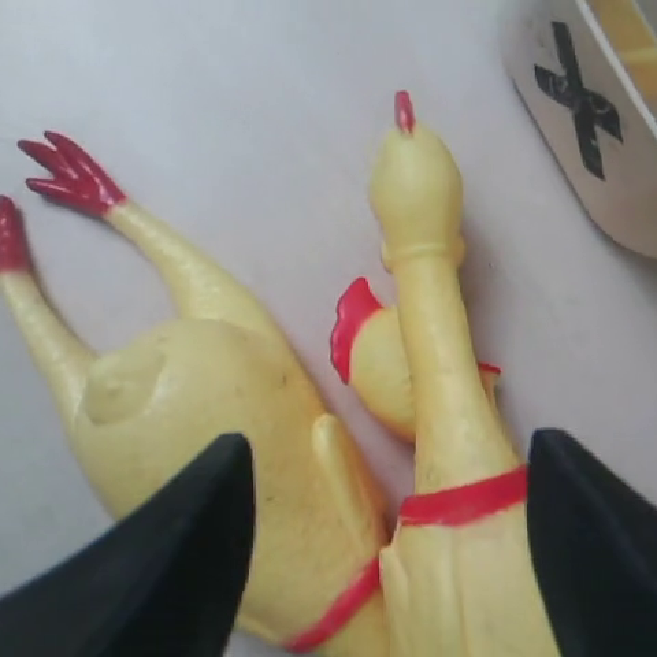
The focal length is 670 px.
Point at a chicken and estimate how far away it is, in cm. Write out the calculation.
Location: (216, 370)
Edge pixels: (86, 475), (288, 343)
Apparent size = sqrt((288 - 86)^2 + (475 - 343)^2) = 241 px
Physical size ≈ 8.3 cm
Distance = focal length * physical size / apparent size = 670 * 8.3 / 241 = 23.1 cm
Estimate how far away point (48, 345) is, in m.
0.277
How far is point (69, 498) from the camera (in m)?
0.281
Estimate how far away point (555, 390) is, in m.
0.302
